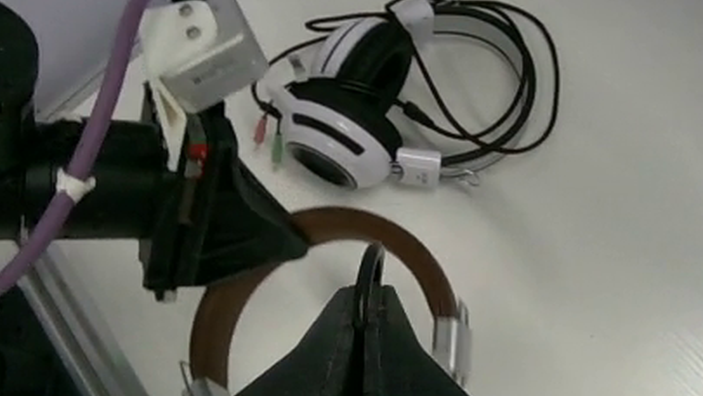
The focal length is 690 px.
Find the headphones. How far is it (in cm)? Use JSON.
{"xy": [337, 129], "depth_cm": 51.3}
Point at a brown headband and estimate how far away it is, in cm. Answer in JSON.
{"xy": [328, 224], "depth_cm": 41.2}
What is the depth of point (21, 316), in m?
0.614
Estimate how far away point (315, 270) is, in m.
0.577
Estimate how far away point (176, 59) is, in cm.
28.5
